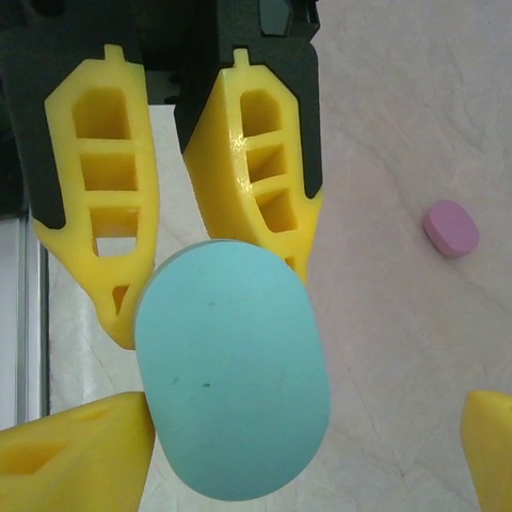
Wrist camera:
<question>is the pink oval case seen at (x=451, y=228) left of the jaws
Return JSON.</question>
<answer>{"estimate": false}</answer>
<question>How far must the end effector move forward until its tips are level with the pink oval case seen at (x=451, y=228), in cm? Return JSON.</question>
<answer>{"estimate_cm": 31.6}</answer>
